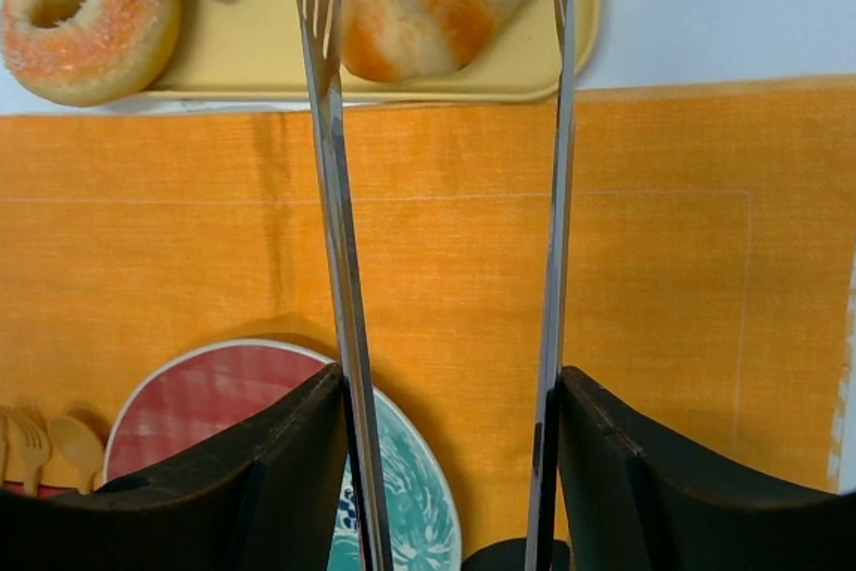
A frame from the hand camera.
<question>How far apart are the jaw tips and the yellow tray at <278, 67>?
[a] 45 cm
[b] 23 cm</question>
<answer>b</answer>
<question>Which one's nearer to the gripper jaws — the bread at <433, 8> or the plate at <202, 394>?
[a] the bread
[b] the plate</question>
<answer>a</answer>
